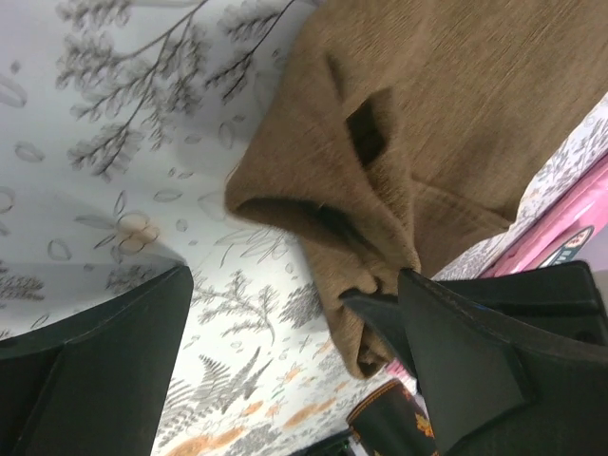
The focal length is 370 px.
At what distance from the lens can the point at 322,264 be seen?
17.6cm

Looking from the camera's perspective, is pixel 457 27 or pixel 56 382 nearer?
pixel 56 382

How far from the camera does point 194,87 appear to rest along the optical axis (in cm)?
10.4

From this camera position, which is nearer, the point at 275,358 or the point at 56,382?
the point at 56,382

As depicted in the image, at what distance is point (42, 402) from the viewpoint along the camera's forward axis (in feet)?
0.209

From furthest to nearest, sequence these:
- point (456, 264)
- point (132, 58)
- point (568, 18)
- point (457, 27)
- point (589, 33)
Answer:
point (456, 264)
point (589, 33)
point (568, 18)
point (457, 27)
point (132, 58)

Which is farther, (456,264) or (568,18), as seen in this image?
(456,264)

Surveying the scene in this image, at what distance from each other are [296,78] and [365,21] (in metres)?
0.025

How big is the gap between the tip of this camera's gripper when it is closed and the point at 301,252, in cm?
4.1

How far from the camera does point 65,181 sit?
10.1cm

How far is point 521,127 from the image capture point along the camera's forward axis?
223mm

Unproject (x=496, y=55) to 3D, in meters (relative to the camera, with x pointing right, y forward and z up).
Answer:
(0.089, 0.164, 0.078)

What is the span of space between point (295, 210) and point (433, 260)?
19.7 cm

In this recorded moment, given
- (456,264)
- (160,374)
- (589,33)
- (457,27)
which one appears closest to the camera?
(160,374)

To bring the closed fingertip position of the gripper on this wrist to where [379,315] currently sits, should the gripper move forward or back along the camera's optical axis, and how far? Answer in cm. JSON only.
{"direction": "forward", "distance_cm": 5.1}

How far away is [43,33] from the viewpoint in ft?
0.259

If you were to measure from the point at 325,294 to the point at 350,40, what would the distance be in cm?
12.7

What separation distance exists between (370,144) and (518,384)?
86 millimetres

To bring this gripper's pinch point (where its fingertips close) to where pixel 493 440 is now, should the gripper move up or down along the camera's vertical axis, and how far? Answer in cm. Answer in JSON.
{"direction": "down", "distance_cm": 2.6}

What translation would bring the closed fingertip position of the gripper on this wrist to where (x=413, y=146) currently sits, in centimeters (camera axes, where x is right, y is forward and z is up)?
(5.6, 2.4, 5.7)

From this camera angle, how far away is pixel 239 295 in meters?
0.184

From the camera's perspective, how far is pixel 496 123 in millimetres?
202

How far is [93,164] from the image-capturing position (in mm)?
103

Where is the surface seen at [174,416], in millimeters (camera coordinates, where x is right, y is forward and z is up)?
(-76, 229, -115)

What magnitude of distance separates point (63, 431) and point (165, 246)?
7.4 centimetres

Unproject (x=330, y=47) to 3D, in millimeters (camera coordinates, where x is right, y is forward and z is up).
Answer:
(9, 100, 49)

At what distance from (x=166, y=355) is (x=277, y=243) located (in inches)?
2.76
